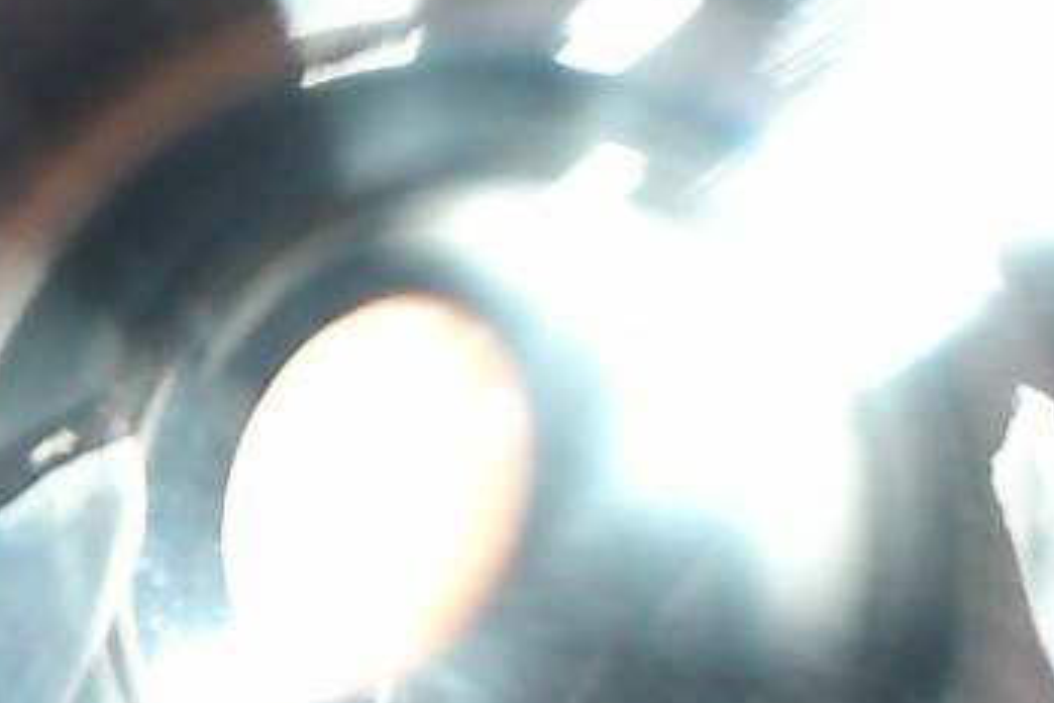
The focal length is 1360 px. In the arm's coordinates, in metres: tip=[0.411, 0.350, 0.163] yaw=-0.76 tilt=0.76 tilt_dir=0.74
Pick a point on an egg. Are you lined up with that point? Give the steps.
Egg: pixel (377, 489)
Spot straight below the gripper: (519, 568)
Gap right in the image ≈ -0.028 m
Gap up in the image ≈ 0.013 m
Image right, in the arm's axes = (cos(yaw), sin(yaw)) = (cos(-0.76), sin(-0.76)) = (0.725, -0.689)
Image up, in the arm's axes = (-sin(yaw), cos(yaw)) = (0.689, 0.725)
Move = gap right * image right + gap up * image up = -0.028 * (0.725, -0.689) + 0.013 * (0.689, 0.725) = (-0.011, 0.029) m
Target = tip + move = (0.411, 0.350) + (-0.011, 0.029) = (0.400, 0.379) m
Distance to move = sqrt((-0.011)^2 + 0.029^2) = 0.031 m
Lined up (within 0.02 m)? 0.031 >= 0.02, so no
